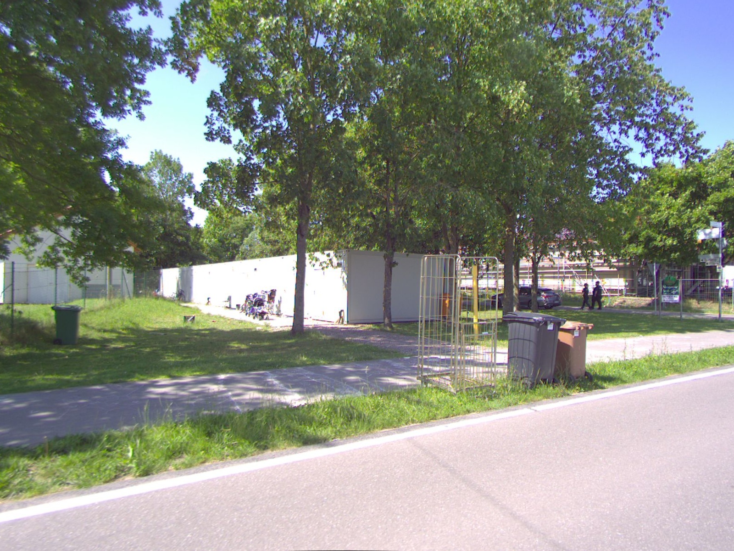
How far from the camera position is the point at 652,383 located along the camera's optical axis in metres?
6.74

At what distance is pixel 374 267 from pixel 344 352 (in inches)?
394

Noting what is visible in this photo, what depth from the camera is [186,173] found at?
61.4 m

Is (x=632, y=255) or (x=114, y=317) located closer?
(x=114, y=317)

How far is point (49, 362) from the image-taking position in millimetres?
8432

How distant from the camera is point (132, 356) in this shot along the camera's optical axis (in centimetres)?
924

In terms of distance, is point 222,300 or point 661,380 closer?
point 661,380

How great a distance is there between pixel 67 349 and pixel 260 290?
14.1 metres

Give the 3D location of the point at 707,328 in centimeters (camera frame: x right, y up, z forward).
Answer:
(1092, -166, 1507)

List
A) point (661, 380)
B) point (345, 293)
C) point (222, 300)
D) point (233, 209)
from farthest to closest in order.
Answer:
point (222, 300) → point (345, 293) → point (233, 209) → point (661, 380)

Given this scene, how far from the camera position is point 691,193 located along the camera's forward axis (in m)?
30.2

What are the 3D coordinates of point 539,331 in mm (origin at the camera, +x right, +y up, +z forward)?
(2381, -741, 6382)

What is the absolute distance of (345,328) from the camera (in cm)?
1431

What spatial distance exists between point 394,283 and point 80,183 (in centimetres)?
1236

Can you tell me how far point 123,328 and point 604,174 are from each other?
1756 cm

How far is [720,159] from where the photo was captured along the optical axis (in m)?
28.3

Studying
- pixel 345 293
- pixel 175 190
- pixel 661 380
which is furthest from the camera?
pixel 175 190

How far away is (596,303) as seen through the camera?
2905 cm

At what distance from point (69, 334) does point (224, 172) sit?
6.26m

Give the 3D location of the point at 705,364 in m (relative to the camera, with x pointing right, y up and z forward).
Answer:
(6.05, -1.53, 8.40)

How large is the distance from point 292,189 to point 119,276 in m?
19.4

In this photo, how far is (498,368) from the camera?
7.73 m
